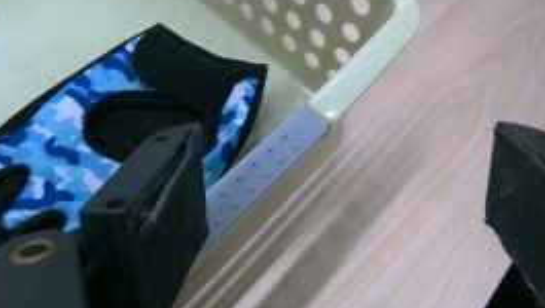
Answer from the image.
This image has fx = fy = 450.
### The surface at 68,218 vs the surface at 531,152, which is nearer the lens? Use a full sentence.
Of the surface at 68,218 and the surface at 531,152, the lower depth value goes to the surface at 531,152.

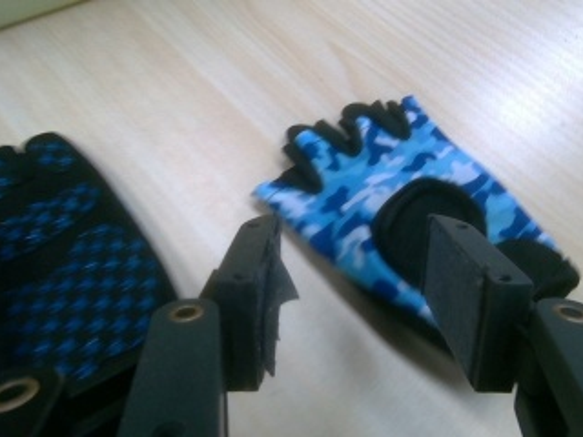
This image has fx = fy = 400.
### The surface at 418,414 vs the surface at 388,155, which is nearer the lens? Use a full sentence.
Of the surface at 418,414 and the surface at 388,155, the lower depth value goes to the surface at 418,414.

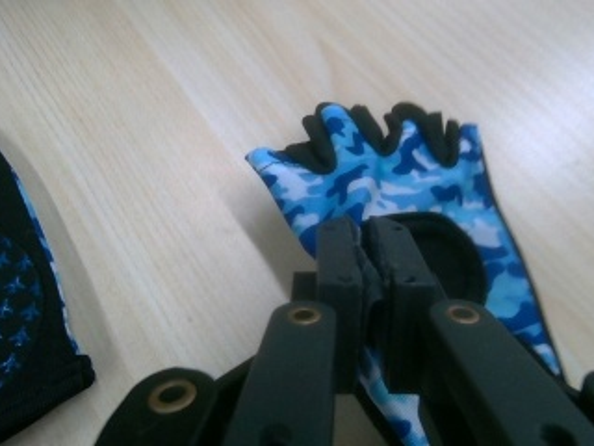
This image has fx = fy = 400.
### The surface at 279,144 vs the surface at 75,279, which is nearer the lens? Use a full sentence.
Of the surface at 279,144 and the surface at 75,279, the lower depth value goes to the surface at 75,279.

